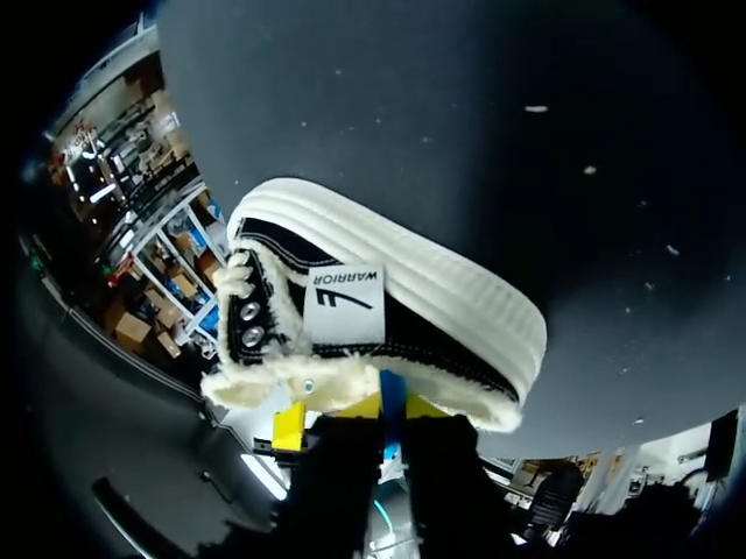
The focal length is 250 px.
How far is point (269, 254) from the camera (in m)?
0.127
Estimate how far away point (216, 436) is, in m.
2.891
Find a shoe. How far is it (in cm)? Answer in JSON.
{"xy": [464, 340], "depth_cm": 9.0}
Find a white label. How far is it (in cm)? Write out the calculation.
Pixel: (343, 305)
Endpoints: (342, 266), (344, 344)
Size in pixels = √((344 - 342)² + (344 - 266)²) = 78 px
True size ≈ 3.4 cm
Distance = focal length · true size / size in pixels = 250 · 3.4 / 78 = 10.9 cm
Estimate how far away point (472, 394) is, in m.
0.086
